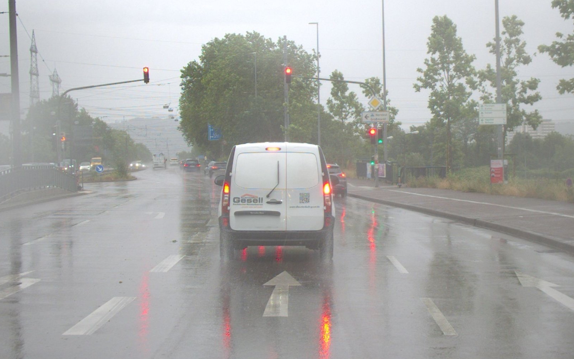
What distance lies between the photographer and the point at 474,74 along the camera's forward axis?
5972cm

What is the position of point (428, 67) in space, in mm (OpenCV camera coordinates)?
(6980, -5501, 59927)

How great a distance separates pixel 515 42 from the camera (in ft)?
163

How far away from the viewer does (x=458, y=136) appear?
5988 cm

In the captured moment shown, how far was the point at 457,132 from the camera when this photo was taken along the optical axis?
5993cm

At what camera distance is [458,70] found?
197 feet

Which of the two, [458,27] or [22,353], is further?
[458,27]

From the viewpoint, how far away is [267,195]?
17670 millimetres

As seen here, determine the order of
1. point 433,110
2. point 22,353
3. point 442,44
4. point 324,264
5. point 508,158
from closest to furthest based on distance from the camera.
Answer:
point 22,353, point 324,264, point 508,158, point 442,44, point 433,110

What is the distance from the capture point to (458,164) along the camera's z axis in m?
59.9

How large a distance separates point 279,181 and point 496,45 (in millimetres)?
33061

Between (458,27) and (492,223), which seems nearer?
(492,223)

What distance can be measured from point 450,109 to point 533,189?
20016 millimetres

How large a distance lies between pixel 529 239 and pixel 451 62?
37.7 metres

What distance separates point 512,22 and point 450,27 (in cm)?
1070

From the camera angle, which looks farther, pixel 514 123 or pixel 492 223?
pixel 514 123

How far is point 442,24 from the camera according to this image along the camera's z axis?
199 ft

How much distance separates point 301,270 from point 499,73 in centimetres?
3301

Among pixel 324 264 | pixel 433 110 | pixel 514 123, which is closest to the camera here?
pixel 324 264

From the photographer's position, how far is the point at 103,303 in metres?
12.5

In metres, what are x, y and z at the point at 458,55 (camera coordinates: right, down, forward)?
(8.39, -6.05, 59.65)

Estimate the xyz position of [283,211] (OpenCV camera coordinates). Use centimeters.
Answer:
(-5, 46, 1761)

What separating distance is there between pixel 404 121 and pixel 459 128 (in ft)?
22.0
